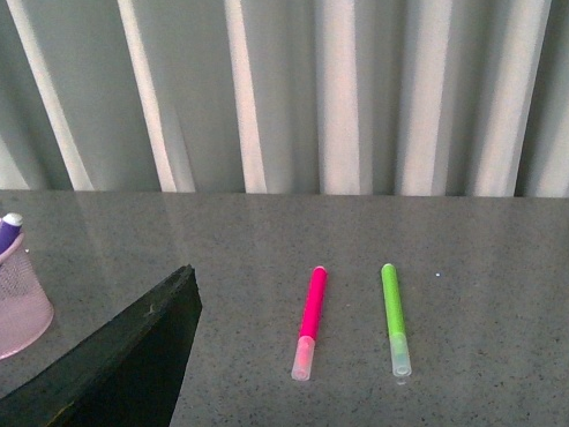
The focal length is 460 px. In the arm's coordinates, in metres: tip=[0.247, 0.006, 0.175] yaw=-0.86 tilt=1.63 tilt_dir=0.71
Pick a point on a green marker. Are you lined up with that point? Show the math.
Green marker: at (396, 329)
Where the gripper would land if lowered vertically: below the image
Offset right in the image ≈ 0.035 m
Offset up in the image ≈ 0.237 m
Image right, in the arm's axes = (cos(yaw), sin(yaw)) = (cos(-0.86), sin(-0.86)) = (0.652, -0.758)
Image up, in the arm's axes = (-sin(yaw), cos(yaw)) = (0.758, 0.652)
Move = offset right × image right + offset up × image up = 0.035 × (0.652, -0.758) + 0.237 × (0.758, 0.652) = (0.202, 0.128) m
Target = tip + move = (0.247, 0.006) + (0.202, 0.128) = (0.449, 0.134) m
Length of the move = √(0.202² + 0.128²) = 0.239 m
Lined up (within 0.02 m)? 0.239 ≥ 0.02, so no
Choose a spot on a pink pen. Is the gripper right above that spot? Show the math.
Pink pen: at (312, 314)
Where the gripper would land if lowered vertically: below the image
Offset right in the image ≈ -0.043 m
Offset up in the image ≈ 0.255 m
Image right, in the arm's axes = (cos(yaw), sin(yaw)) = (cos(-0.86), sin(-0.86)) = (0.652, -0.758)
Image up, in the arm's axes = (-sin(yaw), cos(yaw)) = (0.758, 0.652)
Move = offset right × image right + offset up × image up = -0.043 × (0.652, -0.758) + 0.255 × (0.758, 0.652) = (0.165, 0.199) m
Target = tip + move = (0.247, 0.006) + (0.165, 0.199) = (0.412, 0.205) m
Length of the move = √(0.165² + 0.199²) = 0.259 m
Lined up (within 0.02 m)? 0.259 ≥ 0.02, so no
